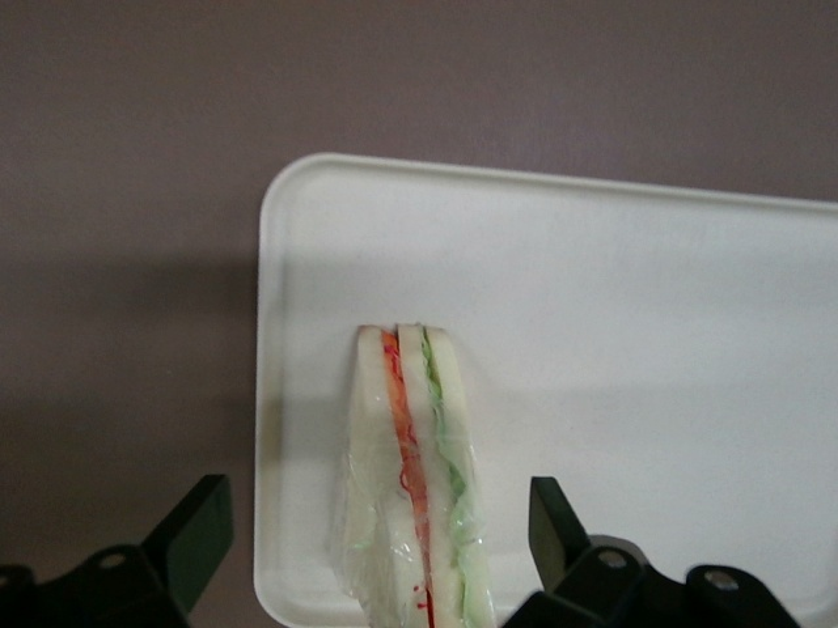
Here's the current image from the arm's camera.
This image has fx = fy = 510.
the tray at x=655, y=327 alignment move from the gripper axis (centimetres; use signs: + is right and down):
(14.2, -2.8)
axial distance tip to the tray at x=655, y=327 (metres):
0.123
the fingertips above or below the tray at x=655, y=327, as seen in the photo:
below
